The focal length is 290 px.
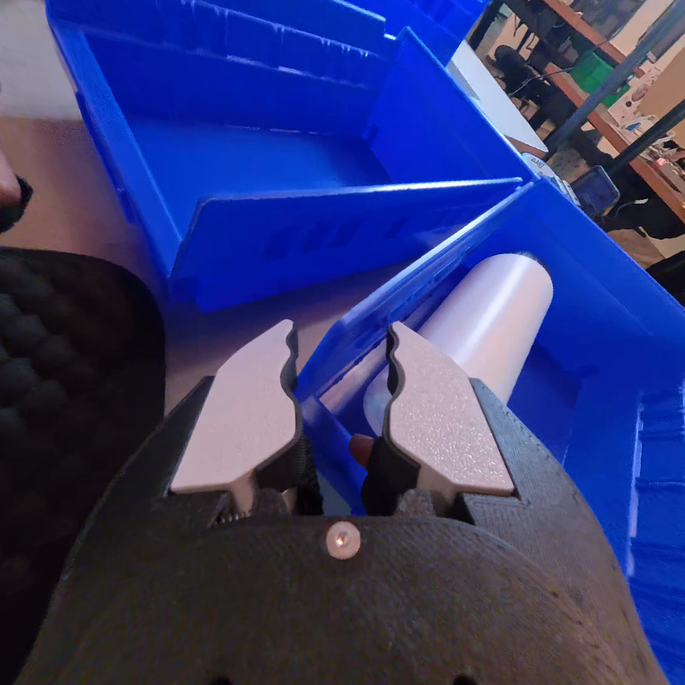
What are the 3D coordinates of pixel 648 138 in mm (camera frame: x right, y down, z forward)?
(1054, -702, 992)

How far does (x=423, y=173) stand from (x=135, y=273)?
0.29m

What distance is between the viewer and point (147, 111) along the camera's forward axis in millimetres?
228

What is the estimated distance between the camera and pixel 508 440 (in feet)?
0.24

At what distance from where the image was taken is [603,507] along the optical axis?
0.20m

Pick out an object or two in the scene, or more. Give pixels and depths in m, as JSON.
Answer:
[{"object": "worktop", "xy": [55, 148], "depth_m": 0.194}, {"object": "white bottle", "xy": [492, 315], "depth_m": 0.194}]

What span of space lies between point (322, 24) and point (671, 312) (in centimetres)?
37.8

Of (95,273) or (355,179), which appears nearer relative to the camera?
(95,273)

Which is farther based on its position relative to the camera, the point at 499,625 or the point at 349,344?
the point at 349,344

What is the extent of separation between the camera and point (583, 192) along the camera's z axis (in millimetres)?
429

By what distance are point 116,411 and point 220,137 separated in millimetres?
247

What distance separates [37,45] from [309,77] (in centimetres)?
21.3

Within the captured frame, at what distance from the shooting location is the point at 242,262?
0.15 metres

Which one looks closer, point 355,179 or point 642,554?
point 642,554

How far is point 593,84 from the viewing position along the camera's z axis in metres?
1.49

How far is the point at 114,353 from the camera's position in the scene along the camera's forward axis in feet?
0.47

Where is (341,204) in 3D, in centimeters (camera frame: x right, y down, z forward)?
(0.0, -6.8, 14.1)

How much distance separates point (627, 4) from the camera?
2.00 m
